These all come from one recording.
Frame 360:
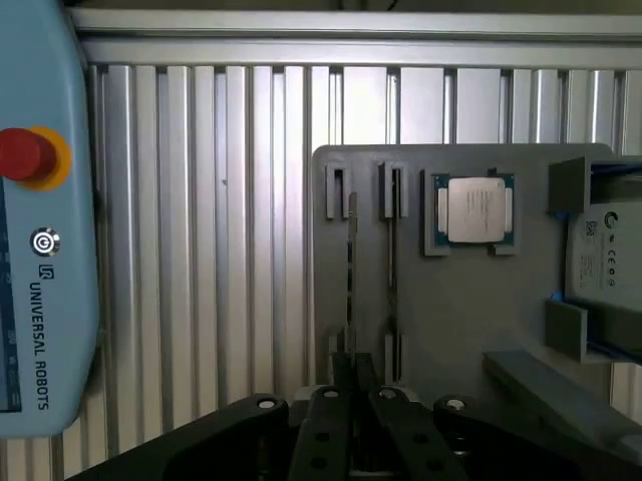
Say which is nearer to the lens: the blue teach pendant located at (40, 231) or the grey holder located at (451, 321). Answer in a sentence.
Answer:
The blue teach pendant is nearer.
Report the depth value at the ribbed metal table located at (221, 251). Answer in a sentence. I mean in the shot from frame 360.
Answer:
It's about 280 millimetres away.
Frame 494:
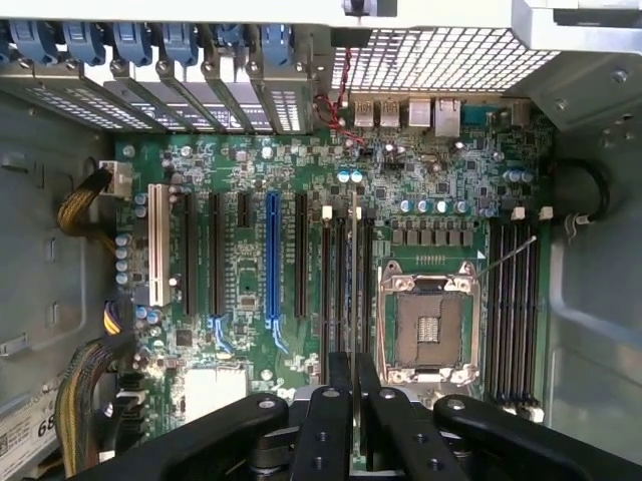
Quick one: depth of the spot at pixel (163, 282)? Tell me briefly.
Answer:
Roughly 278 millimetres.
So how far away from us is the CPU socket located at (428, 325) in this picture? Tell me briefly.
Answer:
Estimated at 294 millimetres.
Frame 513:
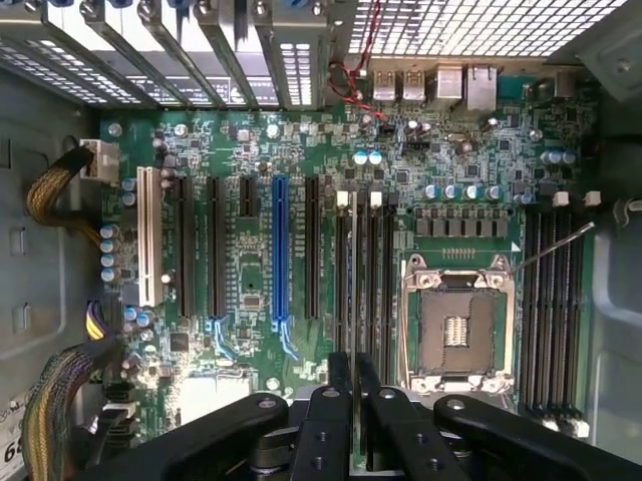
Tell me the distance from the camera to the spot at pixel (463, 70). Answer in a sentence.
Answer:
I'd estimate 226 millimetres.
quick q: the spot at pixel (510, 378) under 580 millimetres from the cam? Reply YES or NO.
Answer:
YES.
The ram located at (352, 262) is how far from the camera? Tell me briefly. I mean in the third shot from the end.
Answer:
Estimated at 270 millimetres.
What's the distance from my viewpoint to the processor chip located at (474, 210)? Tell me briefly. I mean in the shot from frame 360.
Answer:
256 millimetres from the camera.
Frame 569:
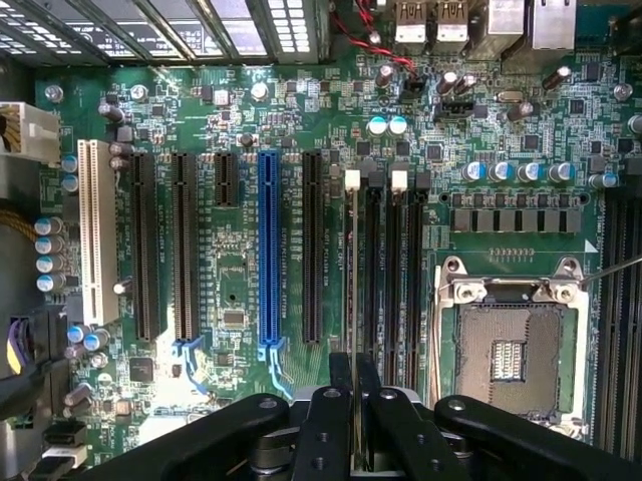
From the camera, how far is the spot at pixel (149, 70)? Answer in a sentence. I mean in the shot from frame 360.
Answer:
I'd estimate 271 millimetres.
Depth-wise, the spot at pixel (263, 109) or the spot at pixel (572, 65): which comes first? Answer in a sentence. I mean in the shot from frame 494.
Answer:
It looks like the spot at pixel (572, 65) is nearer.
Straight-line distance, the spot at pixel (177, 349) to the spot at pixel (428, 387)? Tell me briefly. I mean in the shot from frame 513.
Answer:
168 millimetres or so.
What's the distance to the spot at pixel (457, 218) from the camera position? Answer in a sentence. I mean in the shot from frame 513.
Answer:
That's 255 millimetres.
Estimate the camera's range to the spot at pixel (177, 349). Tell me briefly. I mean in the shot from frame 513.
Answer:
259 millimetres or so.
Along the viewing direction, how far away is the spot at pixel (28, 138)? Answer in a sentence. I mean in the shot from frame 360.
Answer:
The spot at pixel (28, 138) sits about 212 millimetres away.
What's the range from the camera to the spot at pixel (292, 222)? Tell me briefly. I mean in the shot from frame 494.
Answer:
Around 290 millimetres.
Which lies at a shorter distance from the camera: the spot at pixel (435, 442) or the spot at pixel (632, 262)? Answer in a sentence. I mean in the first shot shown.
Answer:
The closer one is the spot at pixel (435, 442).
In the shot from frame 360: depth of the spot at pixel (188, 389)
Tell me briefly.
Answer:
Roughly 282 millimetres from the viewpoint.
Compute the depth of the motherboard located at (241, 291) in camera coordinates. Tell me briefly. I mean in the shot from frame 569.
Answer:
Roughly 195 millimetres.
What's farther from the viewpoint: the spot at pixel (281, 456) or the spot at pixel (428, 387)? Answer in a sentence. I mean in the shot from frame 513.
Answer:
My answer is the spot at pixel (428, 387).
